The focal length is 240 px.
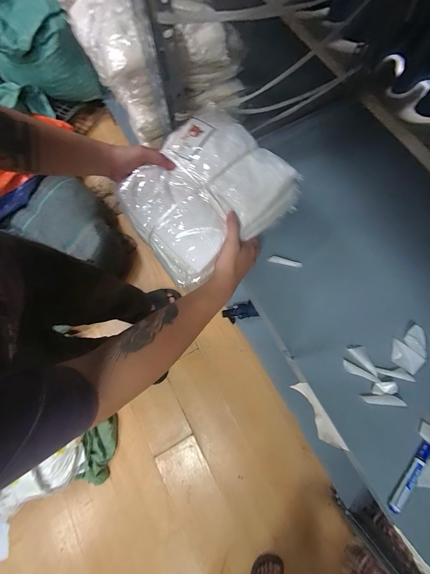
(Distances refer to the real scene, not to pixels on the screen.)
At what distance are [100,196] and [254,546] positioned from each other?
1893mm

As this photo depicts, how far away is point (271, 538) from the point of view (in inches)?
40.40

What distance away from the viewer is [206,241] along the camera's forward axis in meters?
0.421

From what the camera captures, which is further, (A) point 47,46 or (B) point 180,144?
(A) point 47,46

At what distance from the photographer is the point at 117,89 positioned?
62.8cm

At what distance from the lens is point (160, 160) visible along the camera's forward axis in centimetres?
45.2

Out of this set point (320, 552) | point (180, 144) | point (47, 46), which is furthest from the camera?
point (47, 46)

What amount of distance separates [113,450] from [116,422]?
0.108 m

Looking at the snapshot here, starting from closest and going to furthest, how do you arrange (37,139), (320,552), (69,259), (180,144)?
(37,139)
(180,144)
(69,259)
(320,552)

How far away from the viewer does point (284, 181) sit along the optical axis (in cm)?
42.7

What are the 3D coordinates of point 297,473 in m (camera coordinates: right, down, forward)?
(0.366, 0.828, 1.061)

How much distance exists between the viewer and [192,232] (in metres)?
0.426

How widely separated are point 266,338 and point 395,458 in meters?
0.581

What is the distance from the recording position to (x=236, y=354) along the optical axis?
3.889 feet

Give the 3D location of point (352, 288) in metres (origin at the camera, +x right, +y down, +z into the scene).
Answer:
(0.319, 0.003, 0.555)

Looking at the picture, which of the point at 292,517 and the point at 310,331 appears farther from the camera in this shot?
the point at 292,517

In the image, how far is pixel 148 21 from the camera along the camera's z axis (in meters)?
0.348

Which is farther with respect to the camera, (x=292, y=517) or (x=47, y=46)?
(x=47, y=46)

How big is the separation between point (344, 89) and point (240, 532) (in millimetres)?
1701

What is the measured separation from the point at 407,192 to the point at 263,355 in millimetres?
759

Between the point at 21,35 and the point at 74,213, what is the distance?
3.237 ft

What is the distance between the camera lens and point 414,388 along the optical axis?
1.691 feet

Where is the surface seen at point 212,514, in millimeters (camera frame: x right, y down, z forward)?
(-13, 972, 1020)
